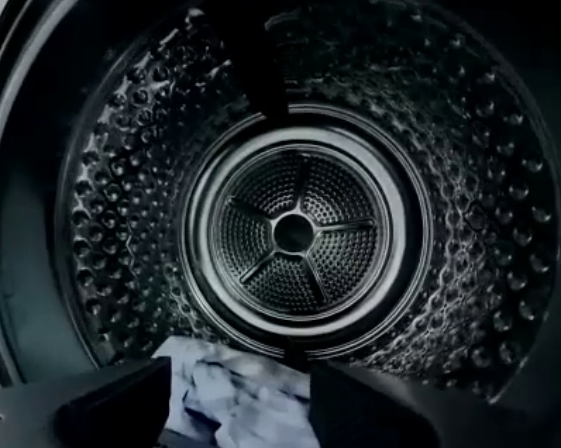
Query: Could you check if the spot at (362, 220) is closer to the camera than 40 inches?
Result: yep
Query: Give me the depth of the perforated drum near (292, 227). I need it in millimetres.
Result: about 505 millimetres
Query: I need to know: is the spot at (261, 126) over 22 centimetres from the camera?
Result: yep
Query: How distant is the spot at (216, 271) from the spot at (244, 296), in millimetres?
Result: about 98 millimetres
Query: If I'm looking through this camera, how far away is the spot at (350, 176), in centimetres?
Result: about 49.3 centimetres
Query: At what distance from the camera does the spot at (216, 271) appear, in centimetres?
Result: about 51.3 centimetres
